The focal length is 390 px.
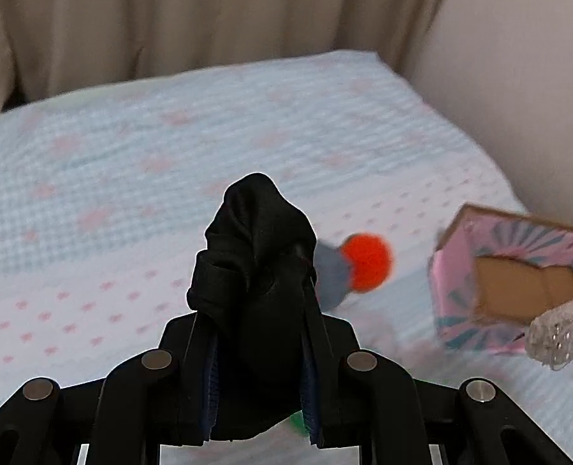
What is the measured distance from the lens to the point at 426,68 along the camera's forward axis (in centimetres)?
98.0

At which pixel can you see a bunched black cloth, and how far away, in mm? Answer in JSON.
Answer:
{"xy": [257, 282], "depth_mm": 109}

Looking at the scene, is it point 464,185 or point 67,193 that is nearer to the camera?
point 67,193

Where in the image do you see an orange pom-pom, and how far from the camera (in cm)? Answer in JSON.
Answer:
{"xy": [365, 260], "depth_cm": 51.6}

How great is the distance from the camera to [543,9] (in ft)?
1.983

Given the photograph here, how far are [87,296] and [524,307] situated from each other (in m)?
0.648

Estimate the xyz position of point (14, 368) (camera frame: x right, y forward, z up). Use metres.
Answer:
(-0.338, 0.387, -0.184)

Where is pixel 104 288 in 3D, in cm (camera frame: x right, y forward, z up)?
(-24.3, 48.6, -8.0)

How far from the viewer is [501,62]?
75.9cm

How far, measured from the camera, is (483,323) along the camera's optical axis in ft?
1.442

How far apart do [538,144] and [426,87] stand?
0.391 meters

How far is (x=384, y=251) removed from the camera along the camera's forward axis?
523 mm

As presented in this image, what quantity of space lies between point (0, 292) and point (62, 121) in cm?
33.7

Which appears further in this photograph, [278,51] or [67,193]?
[278,51]

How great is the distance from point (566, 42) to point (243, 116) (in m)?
0.698

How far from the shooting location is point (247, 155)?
0.658 meters

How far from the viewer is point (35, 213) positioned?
0.527m

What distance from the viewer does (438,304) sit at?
545 mm
